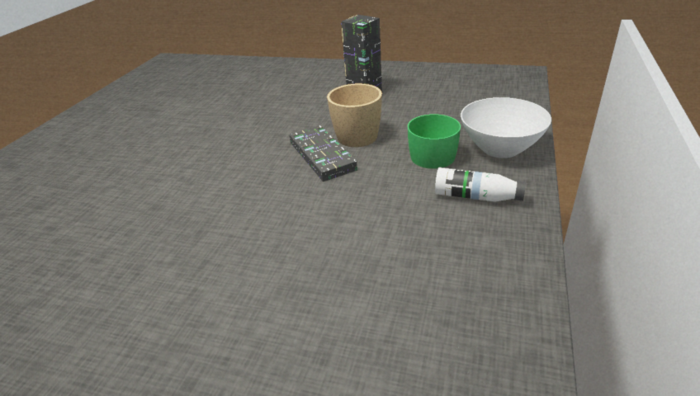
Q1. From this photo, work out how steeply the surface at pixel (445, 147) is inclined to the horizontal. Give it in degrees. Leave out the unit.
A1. 87

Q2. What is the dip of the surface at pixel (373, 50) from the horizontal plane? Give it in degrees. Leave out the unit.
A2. 90

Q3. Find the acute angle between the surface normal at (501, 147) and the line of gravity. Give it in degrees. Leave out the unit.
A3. 59

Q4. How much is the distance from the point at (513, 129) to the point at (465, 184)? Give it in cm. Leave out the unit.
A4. 23.1

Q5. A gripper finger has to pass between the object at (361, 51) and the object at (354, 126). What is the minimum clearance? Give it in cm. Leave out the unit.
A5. 10.2

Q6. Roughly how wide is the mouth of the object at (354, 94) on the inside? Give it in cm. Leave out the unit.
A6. 9.5

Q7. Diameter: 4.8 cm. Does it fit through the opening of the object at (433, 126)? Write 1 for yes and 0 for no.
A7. 1

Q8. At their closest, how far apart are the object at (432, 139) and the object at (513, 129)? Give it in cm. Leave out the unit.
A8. 0.7

